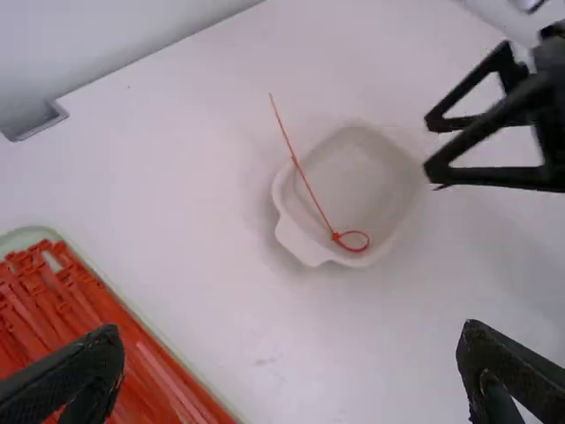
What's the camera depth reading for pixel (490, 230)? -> 17.8 inches
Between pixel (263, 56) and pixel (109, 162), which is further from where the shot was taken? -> Pixel (263, 56)
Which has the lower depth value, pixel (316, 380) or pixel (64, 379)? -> Pixel (64, 379)
